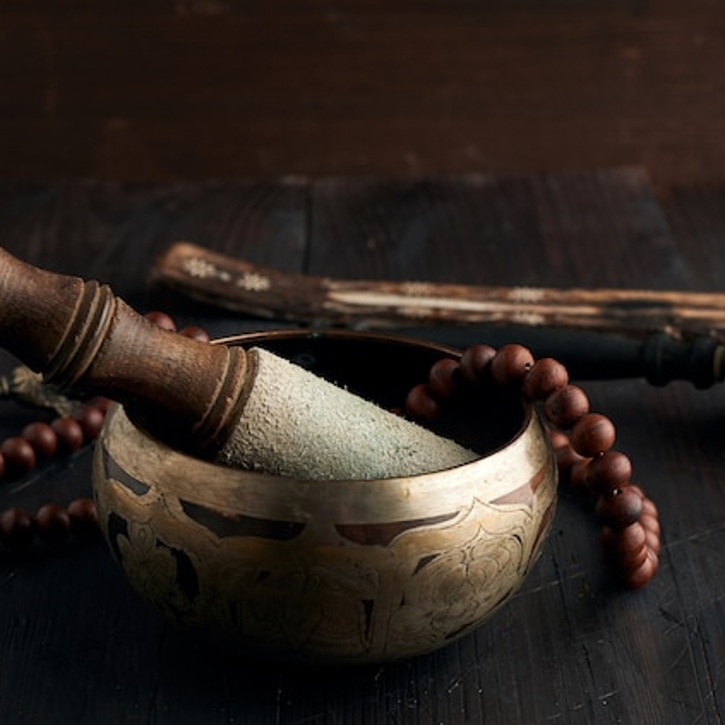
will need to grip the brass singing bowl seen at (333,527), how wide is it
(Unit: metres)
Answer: Approx. 0.115 m
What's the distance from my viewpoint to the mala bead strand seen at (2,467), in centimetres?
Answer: Approx. 75.1 cm
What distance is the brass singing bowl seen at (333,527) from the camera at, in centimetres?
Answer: Approx. 60.2 cm
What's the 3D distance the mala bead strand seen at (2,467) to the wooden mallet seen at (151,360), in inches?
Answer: Approx. 5.6 in
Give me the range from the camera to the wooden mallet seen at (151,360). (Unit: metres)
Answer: Approx. 0.626 m
